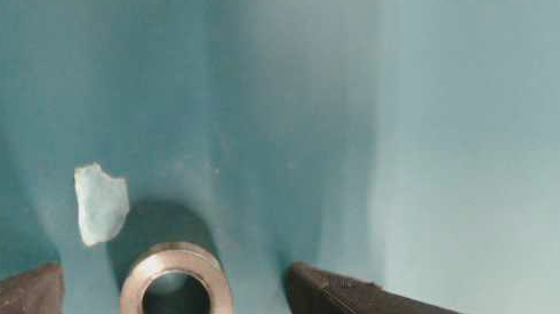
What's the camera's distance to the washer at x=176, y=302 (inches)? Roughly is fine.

7 inches

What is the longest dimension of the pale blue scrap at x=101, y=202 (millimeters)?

18 millimeters

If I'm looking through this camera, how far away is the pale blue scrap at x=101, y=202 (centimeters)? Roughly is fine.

16 centimeters

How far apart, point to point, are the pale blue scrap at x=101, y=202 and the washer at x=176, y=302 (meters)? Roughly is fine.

0.03 meters

